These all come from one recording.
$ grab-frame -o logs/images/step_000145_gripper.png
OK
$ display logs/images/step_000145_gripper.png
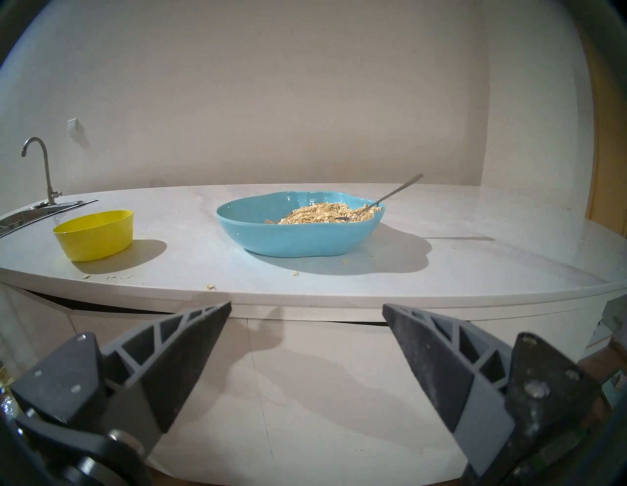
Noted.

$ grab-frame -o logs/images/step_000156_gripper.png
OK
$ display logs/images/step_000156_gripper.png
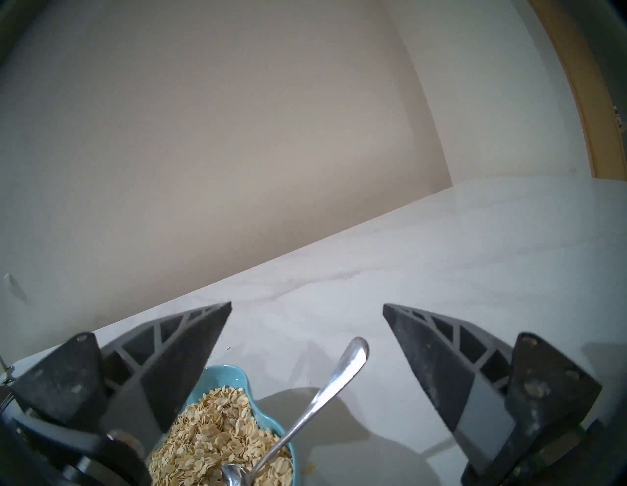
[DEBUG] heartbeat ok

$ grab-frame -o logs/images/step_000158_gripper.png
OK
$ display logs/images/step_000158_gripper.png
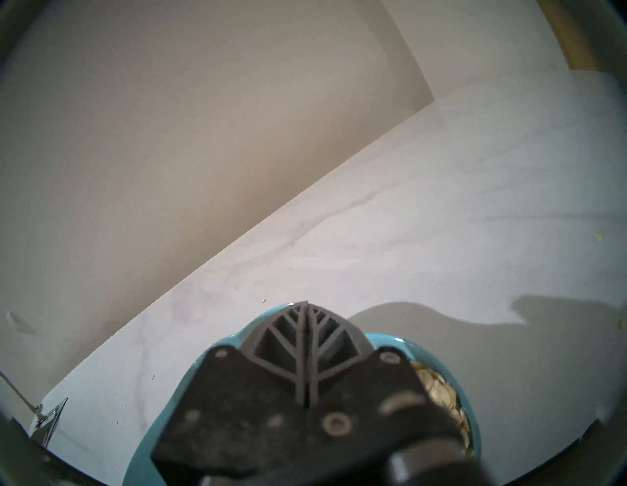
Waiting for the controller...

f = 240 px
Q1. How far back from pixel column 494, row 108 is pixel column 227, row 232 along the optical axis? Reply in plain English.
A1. About 0.484 m.

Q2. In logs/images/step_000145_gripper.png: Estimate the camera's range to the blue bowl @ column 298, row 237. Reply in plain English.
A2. 0.258 m.

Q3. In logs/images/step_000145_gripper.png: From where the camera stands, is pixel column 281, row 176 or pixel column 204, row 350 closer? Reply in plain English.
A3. Pixel column 204, row 350 is in front.

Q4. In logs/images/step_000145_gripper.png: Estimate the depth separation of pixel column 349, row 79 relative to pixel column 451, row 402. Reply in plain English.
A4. Roughly 0.916 m farther from the camera.

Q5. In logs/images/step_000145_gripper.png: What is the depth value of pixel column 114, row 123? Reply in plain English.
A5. Approximately 1.055 m.

